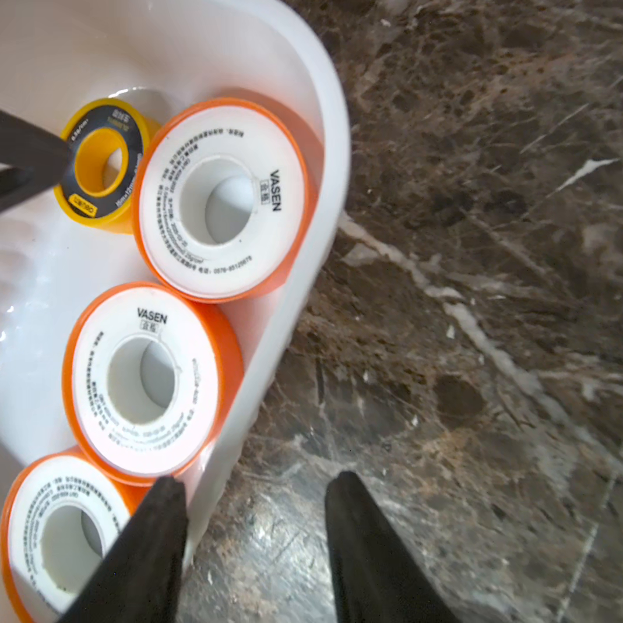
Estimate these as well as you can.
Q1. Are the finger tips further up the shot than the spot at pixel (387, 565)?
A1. Yes.

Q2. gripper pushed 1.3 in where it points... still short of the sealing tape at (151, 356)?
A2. Yes.

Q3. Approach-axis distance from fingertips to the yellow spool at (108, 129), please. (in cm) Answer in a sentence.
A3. Along where the gripper points, the separation between its tips and the yellow spool at (108, 129) is 11.9 cm.

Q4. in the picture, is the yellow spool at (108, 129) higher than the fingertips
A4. Yes.

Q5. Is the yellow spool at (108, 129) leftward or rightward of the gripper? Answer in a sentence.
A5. With the gripper as reference, the yellow spool at (108, 129) sits to the left.

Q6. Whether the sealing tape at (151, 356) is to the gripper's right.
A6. No.

